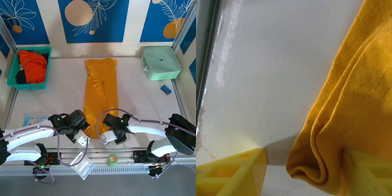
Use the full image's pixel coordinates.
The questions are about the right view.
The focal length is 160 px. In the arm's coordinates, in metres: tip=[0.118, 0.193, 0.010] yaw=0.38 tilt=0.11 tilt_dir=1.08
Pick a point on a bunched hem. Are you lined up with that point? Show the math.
Bunched hem: pixel (312, 163)
Where the gripper would land: (304, 155)
Gap right in the picture ~ 0.004 m
Gap up in the picture ~ 0.000 m
Picture right, in the arm's axes = (cos(yaw), sin(yaw)) = (cos(0.38), sin(0.38)) = (0.929, 0.371)
Picture up, in the arm's axes = (-sin(yaw), cos(yaw)) = (-0.371, 0.929)
Move = gap right * picture right + gap up * picture up = 0.004 * (0.929, 0.371) + 0.000 * (-0.371, 0.929) = (0.004, 0.001) m
Target = tip + move = (0.118, 0.193) + (0.004, 0.001) = (0.122, 0.194) m
Distance to move = sqrt(0.004**2 + 0.001**2) = 0.004 m
Lined up (within 0.02 m)? 0.004 < 0.02, so yes
